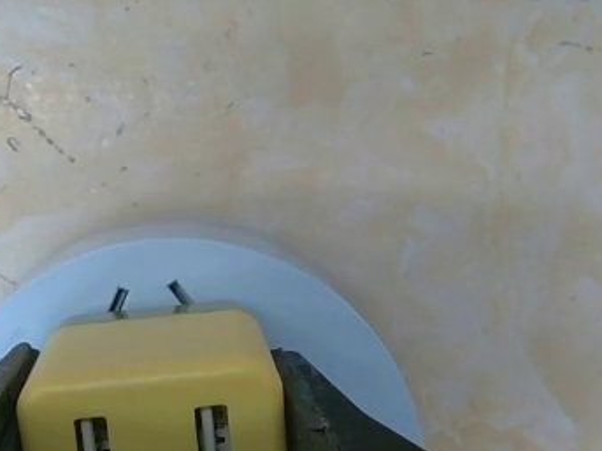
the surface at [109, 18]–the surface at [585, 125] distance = 0.12 m
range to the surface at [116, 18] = 0.19 m
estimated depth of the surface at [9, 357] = 0.13 m
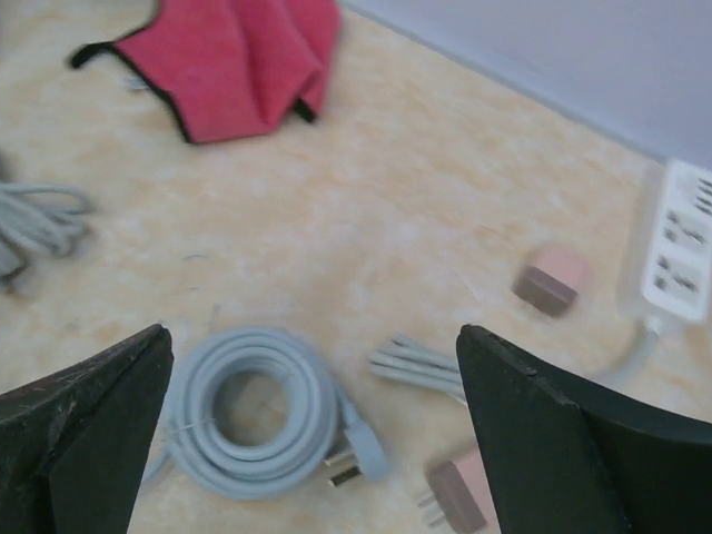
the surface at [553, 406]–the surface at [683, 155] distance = 0.51 m
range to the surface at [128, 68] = 0.46 m
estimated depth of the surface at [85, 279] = 0.36 m
